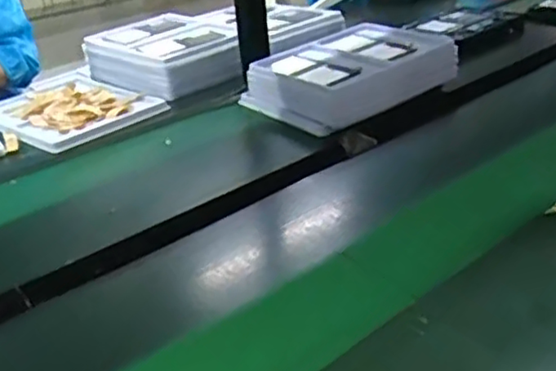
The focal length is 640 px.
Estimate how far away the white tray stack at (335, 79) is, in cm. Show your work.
Edges: (253, 110), (451, 38)
Physical size ≈ 40.6 cm
Size in pixels = √((451 − 253)² + (110 − 38)²) = 211 px
Depth = focal length × physical size / size in pixels = 640 × 40.6 / 211 = 123.1 cm
